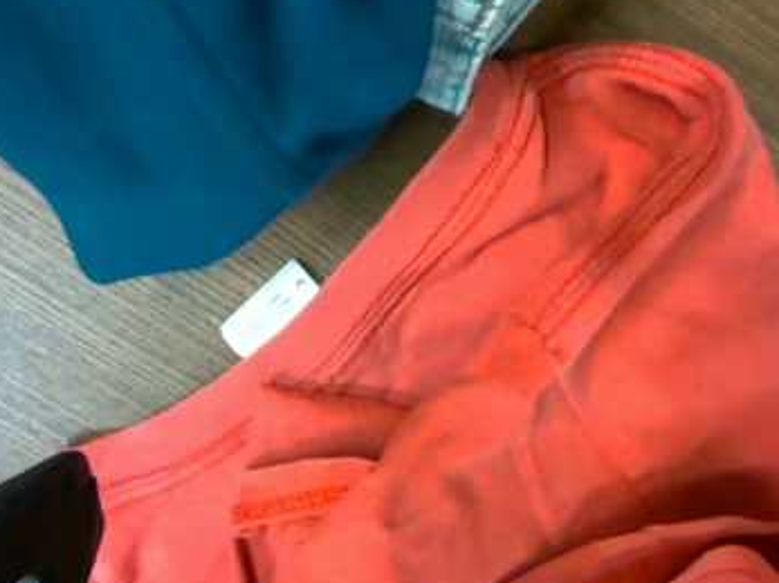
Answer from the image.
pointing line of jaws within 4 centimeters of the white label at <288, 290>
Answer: No.
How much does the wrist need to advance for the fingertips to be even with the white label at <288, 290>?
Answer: 12 centimeters.
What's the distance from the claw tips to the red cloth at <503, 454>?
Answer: 13 centimeters.
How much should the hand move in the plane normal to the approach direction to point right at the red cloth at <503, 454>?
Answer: 1 centimeter right, 8 centimeters down.
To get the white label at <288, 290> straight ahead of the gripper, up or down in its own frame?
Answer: Down.
